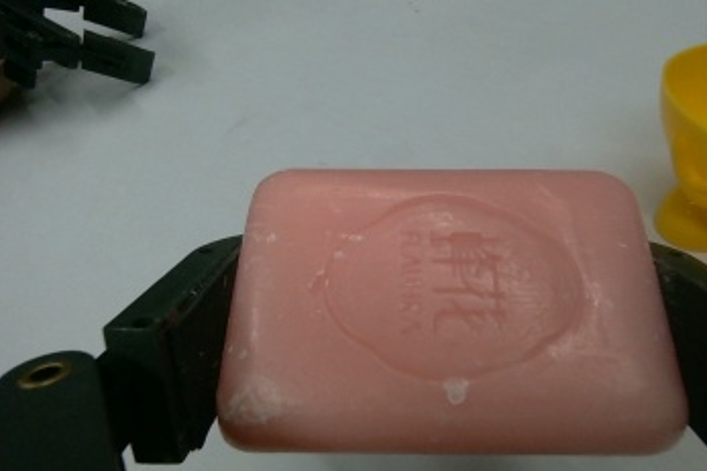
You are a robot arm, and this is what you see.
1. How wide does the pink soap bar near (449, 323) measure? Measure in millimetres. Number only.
50
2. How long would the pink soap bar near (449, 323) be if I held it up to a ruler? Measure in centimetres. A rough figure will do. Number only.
8
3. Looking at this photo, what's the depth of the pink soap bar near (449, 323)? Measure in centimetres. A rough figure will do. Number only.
7
